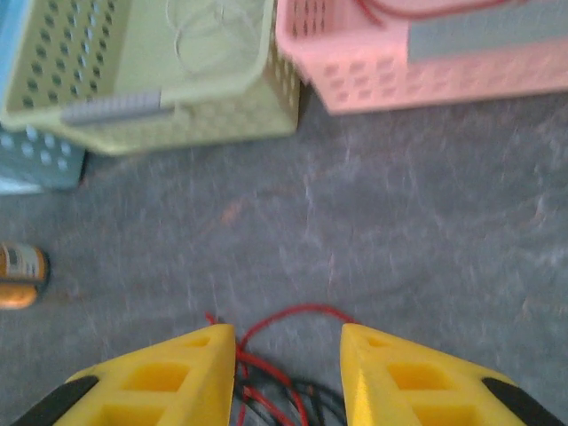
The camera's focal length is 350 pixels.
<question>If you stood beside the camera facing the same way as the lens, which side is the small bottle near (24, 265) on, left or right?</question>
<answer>left</answer>
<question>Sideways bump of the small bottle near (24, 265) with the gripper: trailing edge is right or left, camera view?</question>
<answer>right</answer>
